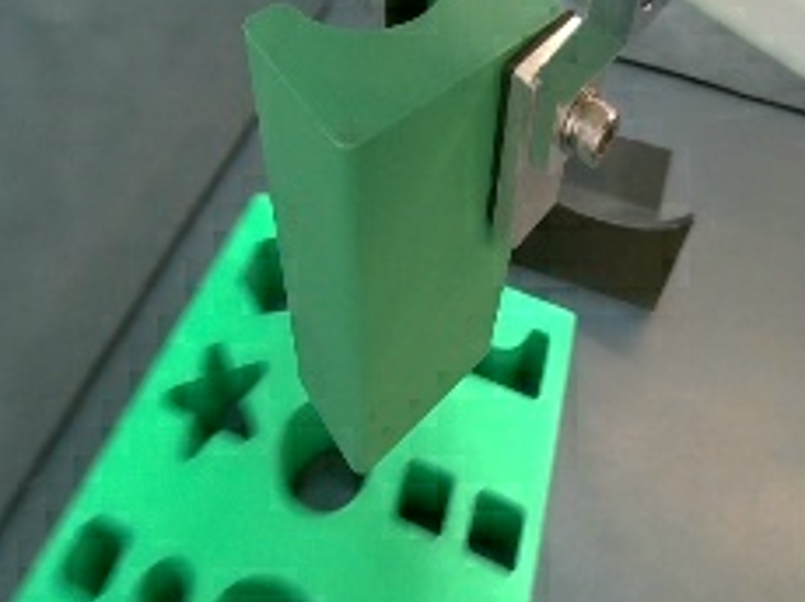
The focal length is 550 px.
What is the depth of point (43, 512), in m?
0.33
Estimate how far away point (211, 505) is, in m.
0.28
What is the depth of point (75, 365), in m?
0.36
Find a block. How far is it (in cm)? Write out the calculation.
Pixel: (218, 530)
Opposite edges: (120, 424), (533, 579)
Size in pixels = √((533 - 120)² + (579 - 424)²) = 441 px
Actual size ≈ 22.9 cm
Distance = focal length × actual size / size in pixels = 550 × 22.9 / 441 = 28.6 cm
